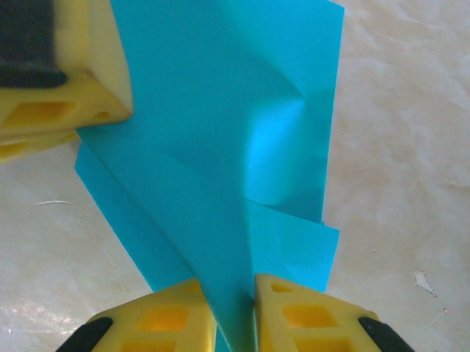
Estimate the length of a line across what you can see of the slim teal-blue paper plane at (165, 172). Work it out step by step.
Actual size ~ 9.9 cm
Endpoints: (77, 171), (325, 176)
Size in the image = sqrt((325 - 77)**2 + (176 - 171)**2) = 248 px
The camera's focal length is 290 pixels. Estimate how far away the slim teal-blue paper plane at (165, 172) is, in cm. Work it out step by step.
Distance = focal length * actual size / size in the image = 290 * 9.9 / 248 = 11.6 cm
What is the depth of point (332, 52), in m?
0.129
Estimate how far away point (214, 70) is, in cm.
11.3
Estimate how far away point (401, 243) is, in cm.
12.2
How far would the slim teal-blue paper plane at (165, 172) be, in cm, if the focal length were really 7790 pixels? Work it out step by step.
Distance = focal length * actual size / size in the image = 7790 * 9.9 / 248 = 311.0 cm
